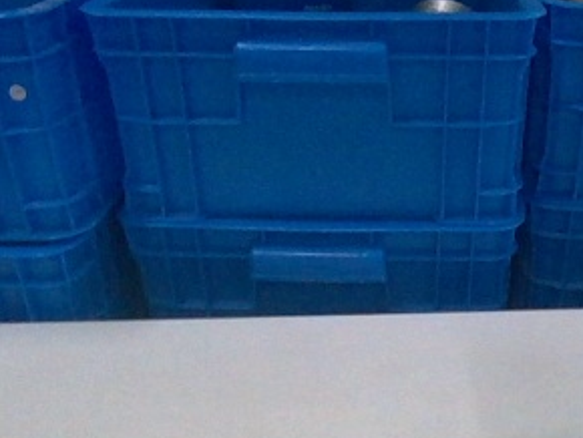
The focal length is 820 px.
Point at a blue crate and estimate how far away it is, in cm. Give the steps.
Pixel: (378, 109)
Endpoints: (109, 77), (525, 77)
Apparent size = 525 − 109 = 416 px
Physical size ≈ 28.6 cm
Distance from the camera = focal length × physical size / apparent size = 820 × 28.6 / 416 = 56.4 cm
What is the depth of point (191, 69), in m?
0.55
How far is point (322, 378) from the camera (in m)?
0.53
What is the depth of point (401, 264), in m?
0.63
